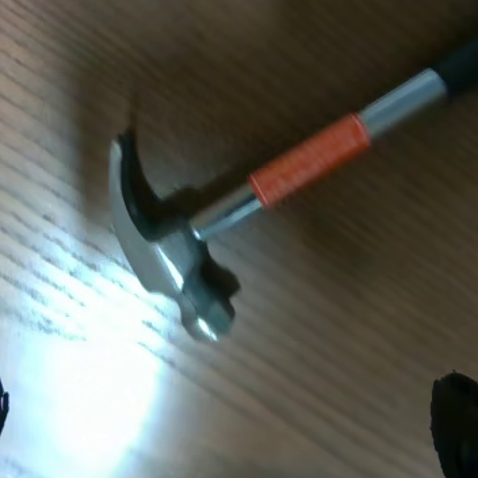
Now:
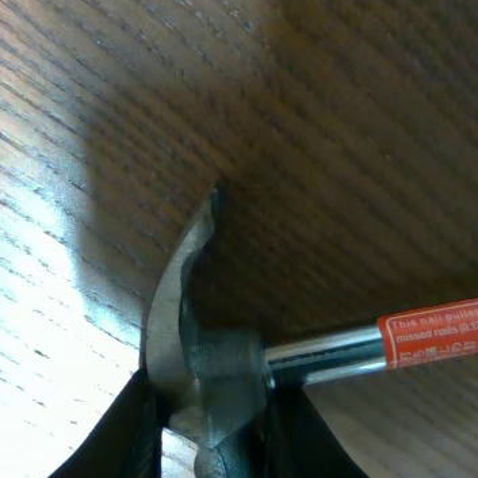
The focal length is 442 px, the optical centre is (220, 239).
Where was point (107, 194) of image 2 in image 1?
[87, 97]
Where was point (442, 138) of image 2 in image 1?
[287, 47]
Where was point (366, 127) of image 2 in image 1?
[241, 43]
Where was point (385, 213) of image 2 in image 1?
[261, 98]
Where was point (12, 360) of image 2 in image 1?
[28, 226]
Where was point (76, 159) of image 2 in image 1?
[67, 75]
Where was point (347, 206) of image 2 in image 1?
[237, 95]
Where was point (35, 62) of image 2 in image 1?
[40, 15]
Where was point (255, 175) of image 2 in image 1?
[178, 78]
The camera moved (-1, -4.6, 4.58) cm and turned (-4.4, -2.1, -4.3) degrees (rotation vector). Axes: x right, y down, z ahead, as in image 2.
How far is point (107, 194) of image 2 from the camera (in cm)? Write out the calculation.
Match in image 1: (87, 97)
Lens distortion: small
With the camera's turn undone = (87, 97) rotated by (4.4, 2.1, 4.3) degrees = (113, 51)
Shift in y = 51 - 194 = -143 px
Pixels from centre = 51 - 239 = -188 px
Depth = (focal length · move down - pixels from centre · move ahead) / shift = (442 · (-4.6) - (-188) · 4.58) / (-143) = (-2033.2 - (-861.04)) / (-143) = -1172.16 / (-143) = 8.2 cm
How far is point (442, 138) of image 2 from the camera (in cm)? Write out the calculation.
Match in image 1: (287, 47)
Lens distortion: small
With the camera's turn undone = (287, 47) rotated by (4.4, 2.1, 4.3) degrees = (323, 10)
Shift in y = 10 - 138 = -128 px
Pixels from centre = 10 - 239 = -229 px
Depth = (focal length · move down - pixels from centre · move ahead) / shift = (442 · (-4.6) - (-229) · 4.58) / (-128) = (-2033.2 - (-1048.82)) / (-128) = -984.38 / (-128) = 7.7 cm
